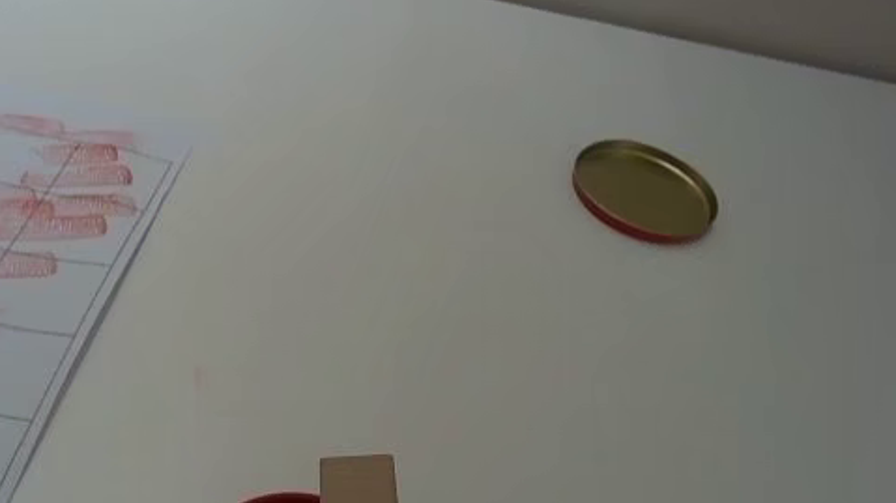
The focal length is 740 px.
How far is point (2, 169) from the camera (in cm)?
28.4
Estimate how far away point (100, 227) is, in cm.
27.4
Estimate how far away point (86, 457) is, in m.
0.225
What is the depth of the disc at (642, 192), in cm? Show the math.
True size: about 6.3 cm
Edges: (575, 165), (712, 220)
Size in the image = sqrt((712 - 575)^2 + (220 - 165)^2) = 148 px
Depth = focal length * true size / size in the image = 740 * 6.3 / 148 = 31.5 cm
